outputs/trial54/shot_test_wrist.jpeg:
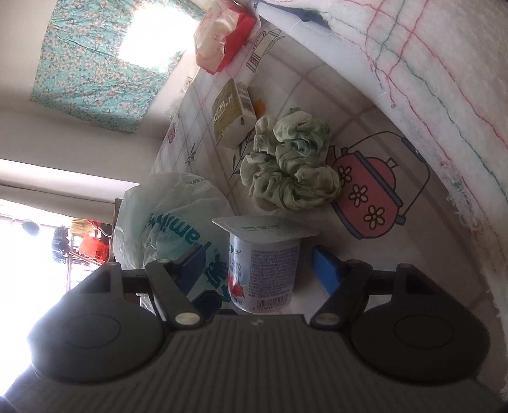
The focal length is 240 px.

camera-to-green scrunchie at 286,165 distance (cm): 16.3
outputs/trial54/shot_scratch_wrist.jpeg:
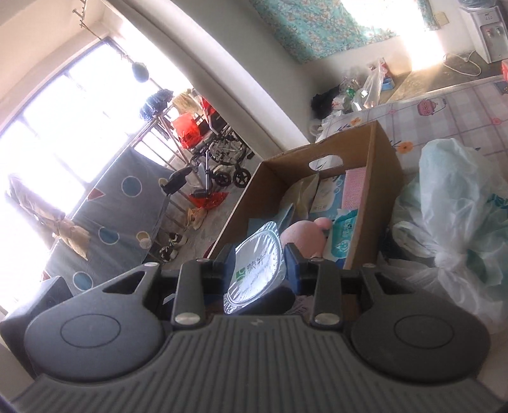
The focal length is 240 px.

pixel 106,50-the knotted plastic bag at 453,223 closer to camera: knotted plastic bag at 453,223
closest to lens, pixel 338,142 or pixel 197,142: pixel 338,142
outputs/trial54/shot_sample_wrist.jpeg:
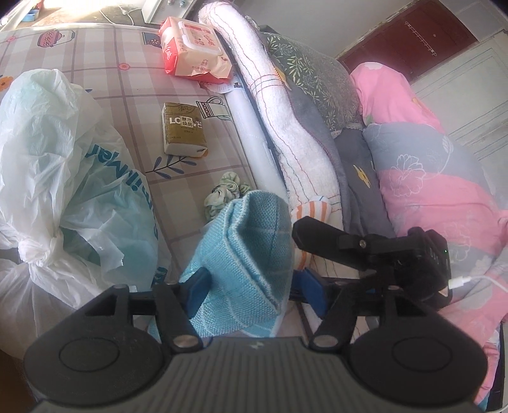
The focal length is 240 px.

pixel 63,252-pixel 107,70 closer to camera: pixel 63,252
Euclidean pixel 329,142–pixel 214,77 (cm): 22.8
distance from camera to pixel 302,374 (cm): 4.7
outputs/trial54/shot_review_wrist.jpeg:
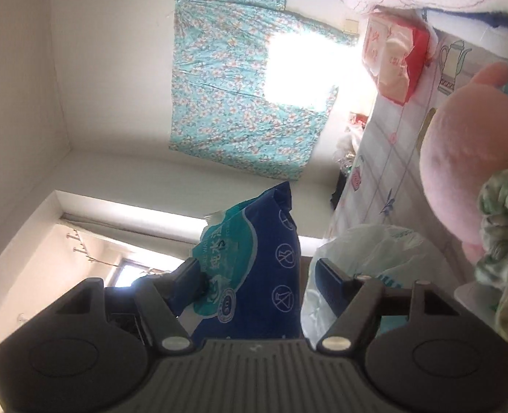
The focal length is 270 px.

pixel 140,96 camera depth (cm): 185.9
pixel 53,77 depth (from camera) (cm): 169.7
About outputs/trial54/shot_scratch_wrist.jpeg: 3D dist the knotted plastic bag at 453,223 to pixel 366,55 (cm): 180.1
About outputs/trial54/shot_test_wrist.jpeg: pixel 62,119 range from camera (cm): 145.4
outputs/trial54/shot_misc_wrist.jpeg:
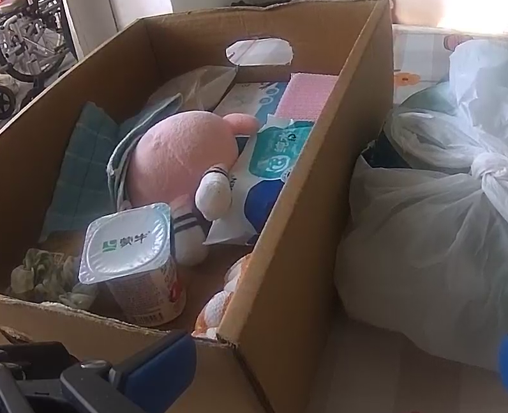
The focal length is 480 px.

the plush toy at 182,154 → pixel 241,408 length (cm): 20.8
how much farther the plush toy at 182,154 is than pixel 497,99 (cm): 9.2
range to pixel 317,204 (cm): 22.5
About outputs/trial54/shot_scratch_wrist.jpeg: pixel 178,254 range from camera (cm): 219.9
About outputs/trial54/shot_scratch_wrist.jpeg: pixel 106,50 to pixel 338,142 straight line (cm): 318.2
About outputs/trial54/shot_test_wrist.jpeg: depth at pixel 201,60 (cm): 31.8
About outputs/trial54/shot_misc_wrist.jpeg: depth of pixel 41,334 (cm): 19.7
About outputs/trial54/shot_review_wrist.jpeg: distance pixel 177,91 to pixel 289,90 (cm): 80.6
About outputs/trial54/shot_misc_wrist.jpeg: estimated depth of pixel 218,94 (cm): 51.1
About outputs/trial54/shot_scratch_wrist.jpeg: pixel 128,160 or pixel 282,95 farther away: pixel 128,160
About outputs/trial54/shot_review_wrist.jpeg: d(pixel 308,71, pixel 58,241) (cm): 275.4
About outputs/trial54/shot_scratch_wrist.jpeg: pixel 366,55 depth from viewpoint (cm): 145.6
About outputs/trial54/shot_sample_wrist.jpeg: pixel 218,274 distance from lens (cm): 12.8
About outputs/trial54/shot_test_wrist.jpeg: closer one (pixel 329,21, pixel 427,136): pixel 427,136
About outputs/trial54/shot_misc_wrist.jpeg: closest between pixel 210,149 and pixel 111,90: pixel 210,149
